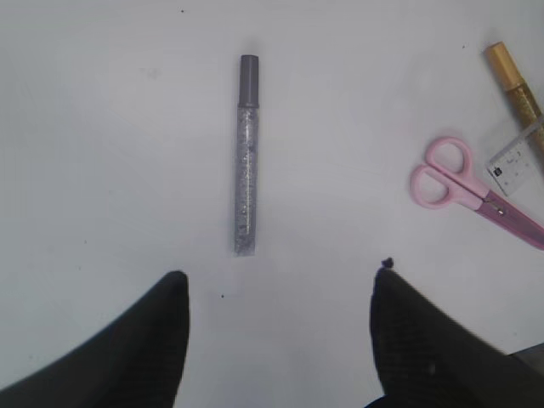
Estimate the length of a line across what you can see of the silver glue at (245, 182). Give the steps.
Actual size ≈ 12.7 cm
Edge pixels: (244, 255), (249, 55)
Size in the image = √((249 - 244)² + (255 - 55)²) = 200 px
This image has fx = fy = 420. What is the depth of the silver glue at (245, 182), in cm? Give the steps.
Depth = focal length × actual size / size in the image = 420 × 12.7 / 200 = 26.7 cm
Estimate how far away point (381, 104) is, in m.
0.28
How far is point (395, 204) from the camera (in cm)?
29.3
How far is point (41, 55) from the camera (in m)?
0.25
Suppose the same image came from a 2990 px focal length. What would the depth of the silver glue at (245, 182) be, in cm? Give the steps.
Depth = focal length × actual size / size in the image = 2990 × 12.7 / 200 = 189.9 cm
